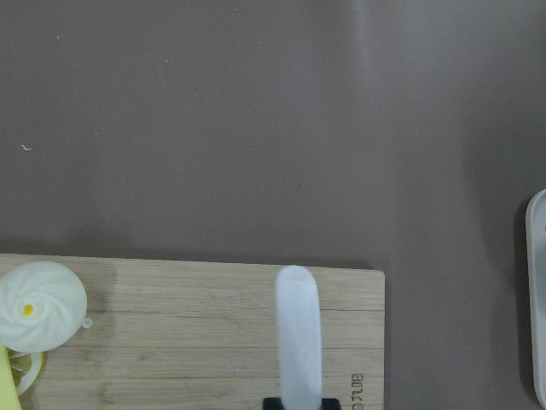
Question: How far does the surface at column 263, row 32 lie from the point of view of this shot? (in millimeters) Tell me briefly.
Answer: About 358mm from the camera.

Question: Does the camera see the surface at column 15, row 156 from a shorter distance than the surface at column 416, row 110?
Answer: Yes

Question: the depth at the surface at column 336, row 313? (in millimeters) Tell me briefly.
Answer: Close to 327mm.

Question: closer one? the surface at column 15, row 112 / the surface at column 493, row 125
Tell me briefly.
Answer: That's the surface at column 15, row 112.

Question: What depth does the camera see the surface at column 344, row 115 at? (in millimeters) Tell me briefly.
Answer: Approximately 365mm.

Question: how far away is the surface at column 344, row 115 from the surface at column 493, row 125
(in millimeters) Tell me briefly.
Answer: Roughly 159mm in a straight line.

